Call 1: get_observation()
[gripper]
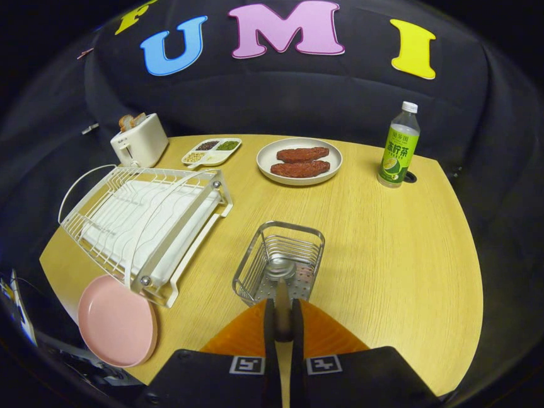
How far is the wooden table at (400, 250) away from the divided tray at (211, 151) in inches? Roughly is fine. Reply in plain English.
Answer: The actual distance between the wooden table at (400, 250) and the divided tray at (211, 151) is close to 21in.
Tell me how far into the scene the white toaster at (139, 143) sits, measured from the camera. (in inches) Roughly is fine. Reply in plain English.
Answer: The white toaster at (139, 143) appears at a camera distance of 20in.
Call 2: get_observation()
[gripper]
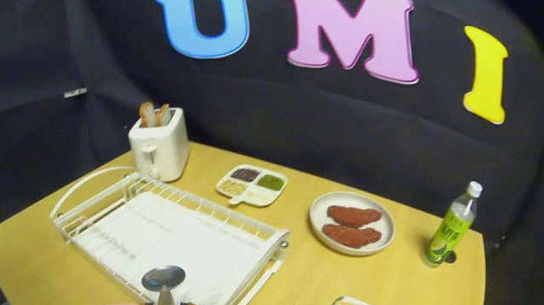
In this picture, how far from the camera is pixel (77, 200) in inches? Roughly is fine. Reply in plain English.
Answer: The range from the camera to pixel (77, 200) is 23in.
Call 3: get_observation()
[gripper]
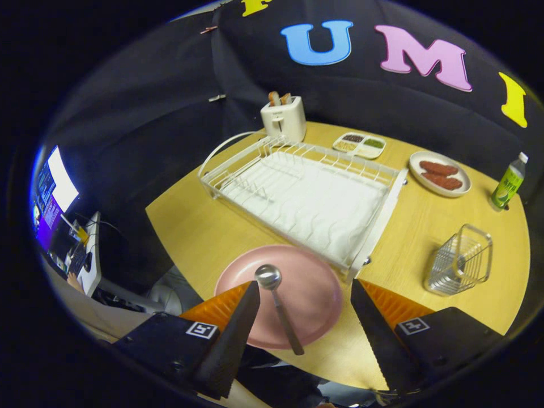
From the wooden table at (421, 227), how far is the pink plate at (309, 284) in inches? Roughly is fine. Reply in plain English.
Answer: Straight-line distance, the wooden table at (421, 227) to the pink plate at (309, 284): 10in.
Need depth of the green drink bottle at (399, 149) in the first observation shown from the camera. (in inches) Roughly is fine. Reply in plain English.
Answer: Seen from the camera, the green drink bottle at (399, 149) in the first observation shown lies at a depth of 13in.
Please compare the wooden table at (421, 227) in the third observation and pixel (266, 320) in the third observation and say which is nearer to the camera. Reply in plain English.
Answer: Checking the wooden table at (421, 227) in the third observation against pixel (266, 320) in the third observation, the one with less depth is pixel (266, 320) in the third observation.
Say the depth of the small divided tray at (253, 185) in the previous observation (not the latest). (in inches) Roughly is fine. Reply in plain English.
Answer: The range from the camera to the small divided tray at (253, 185) in the previous observation (not the latest) is 27in.
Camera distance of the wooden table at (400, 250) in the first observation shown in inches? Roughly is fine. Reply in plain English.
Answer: The wooden table at (400, 250) in the first observation shown appears at a camera distance of 11in.
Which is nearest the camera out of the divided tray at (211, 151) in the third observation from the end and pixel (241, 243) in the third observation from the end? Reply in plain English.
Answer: Comparing how far the divided tray at (211, 151) in the third observation from the end and pixel (241, 243) in the third observation from the end are from the camera, the nearer is pixel (241, 243) in the third observation from the end.
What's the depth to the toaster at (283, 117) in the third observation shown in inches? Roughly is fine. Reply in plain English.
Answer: The camera is separated from the toaster at (283, 117) in the third observation shown by 20in.
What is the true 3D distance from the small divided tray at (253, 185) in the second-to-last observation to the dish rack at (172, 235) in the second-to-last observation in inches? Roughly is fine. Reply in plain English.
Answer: Taking depth into account, the small divided tray at (253, 185) in the second-to-last observation and the dish rack at (172, 235) in the second-to-last observation are 10in apart.
